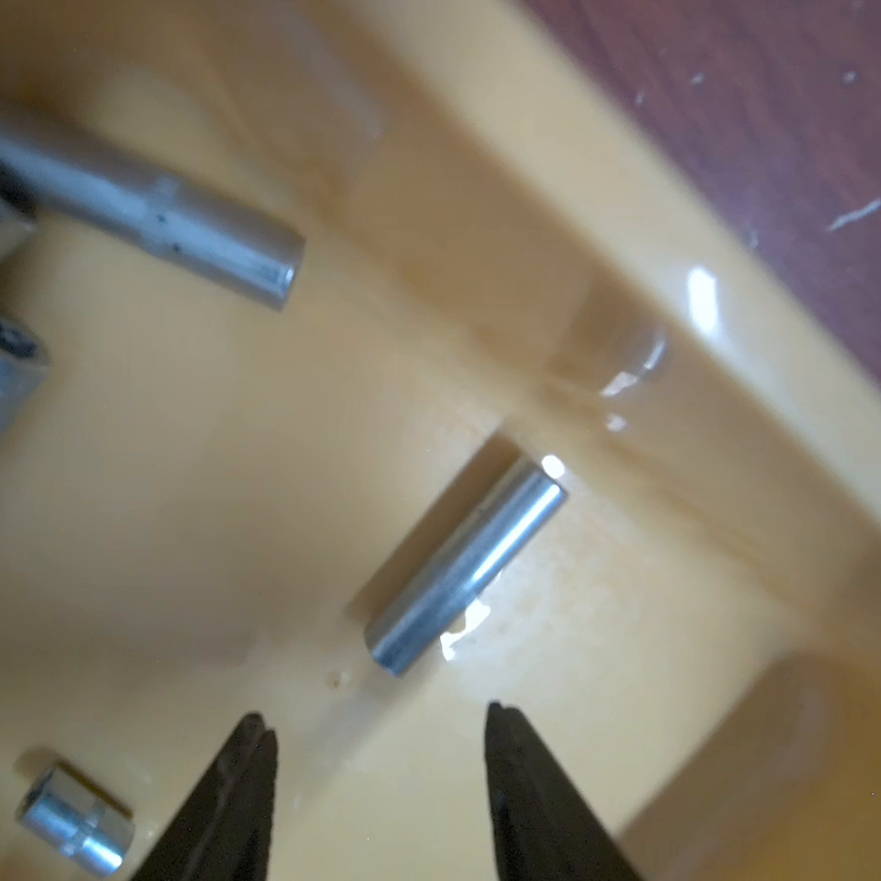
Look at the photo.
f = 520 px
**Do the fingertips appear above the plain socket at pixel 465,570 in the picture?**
No.

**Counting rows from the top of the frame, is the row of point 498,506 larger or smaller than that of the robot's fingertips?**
Smaller.

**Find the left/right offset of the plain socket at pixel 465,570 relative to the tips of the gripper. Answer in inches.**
Right by 0.6 inches.

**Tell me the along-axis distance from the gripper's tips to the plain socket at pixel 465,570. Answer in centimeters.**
1.8 centimeters.

